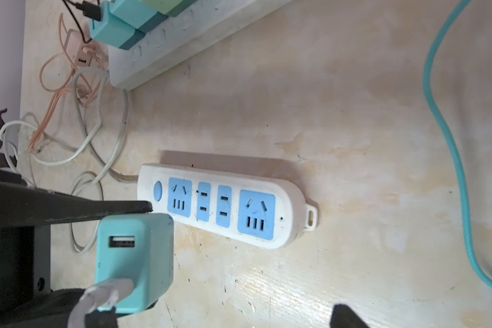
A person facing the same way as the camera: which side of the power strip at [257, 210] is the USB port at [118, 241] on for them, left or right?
left
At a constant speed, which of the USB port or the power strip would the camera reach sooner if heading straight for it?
the USB port
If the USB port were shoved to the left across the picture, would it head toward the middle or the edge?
the edge
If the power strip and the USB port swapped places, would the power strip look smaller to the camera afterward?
no
